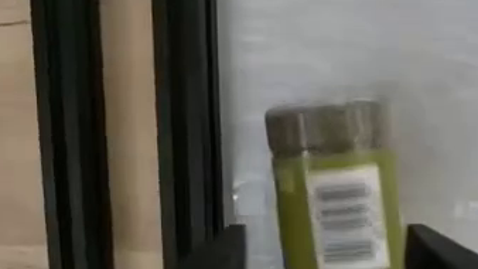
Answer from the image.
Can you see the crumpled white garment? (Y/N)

N

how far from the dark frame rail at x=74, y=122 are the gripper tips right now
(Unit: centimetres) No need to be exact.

13 cm

